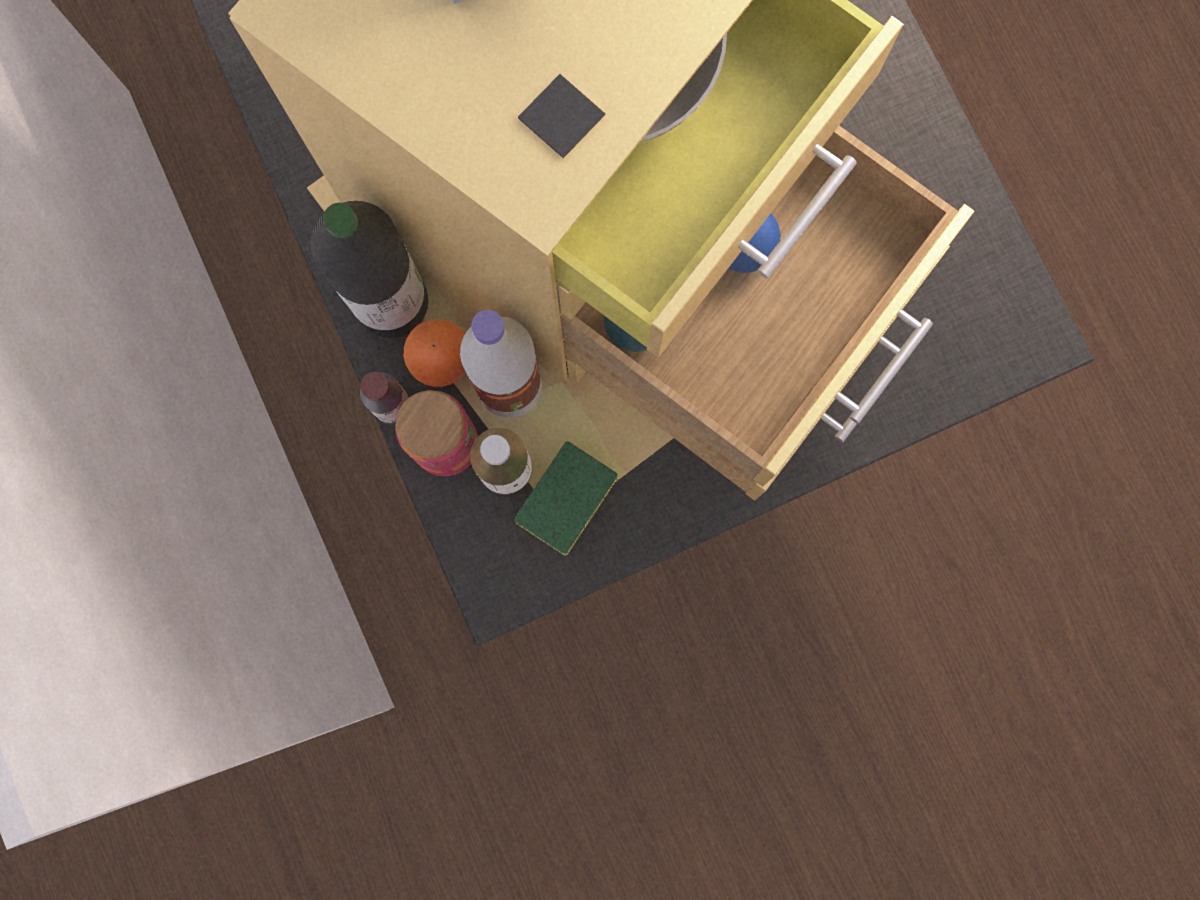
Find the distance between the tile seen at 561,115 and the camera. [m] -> 1.01 m
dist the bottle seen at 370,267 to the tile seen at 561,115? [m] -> 0.34 m
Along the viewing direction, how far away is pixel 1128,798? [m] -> 2.35 m
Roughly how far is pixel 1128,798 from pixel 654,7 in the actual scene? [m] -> 1.89 m
